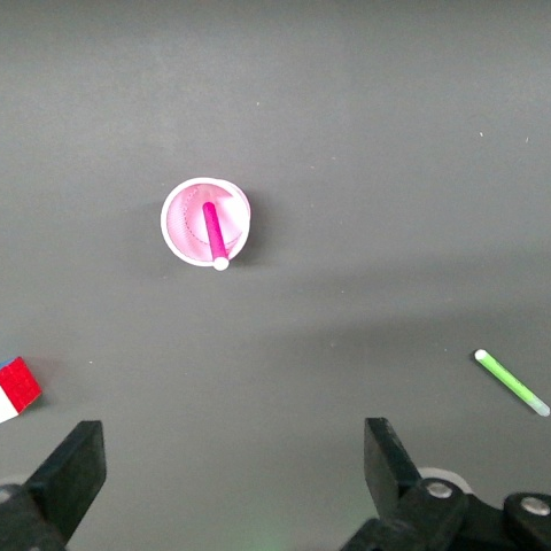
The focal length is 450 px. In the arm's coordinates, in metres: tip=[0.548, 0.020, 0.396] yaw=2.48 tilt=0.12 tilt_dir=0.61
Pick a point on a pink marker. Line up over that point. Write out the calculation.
Pink marker: at (220, 263)
Going straight down, the gripper lands at: (267, 264)
Gap right in the image ~ -0.042 m
Gap up in the image ~ 0.022 m
Image right, in the arm's axes = (cos(yaw), sin(yaw)) = (cos(2.48), sin(2.48)) = (-0.789, 0.614)
Image up, in the arm's axes = (-sin(yaw), cos(yaw)) = (-0.614, -0.789)
Move = gap right * image right + gap up * image up = -0.042 * (-0.789, 0.614) + 0.022 * (-0.614, -0.789) = (0.020, -0.043) m
Goal = tip + move = (0.548, 0.020) + (0.020, -0.043) = (0.568, -0.023) m
Length of the move = sqrt(0.020**2 + (-0.043)**2) = 0.047 m
Lined up already (within 0.02 m)? 0.047 >= 0.02, so no
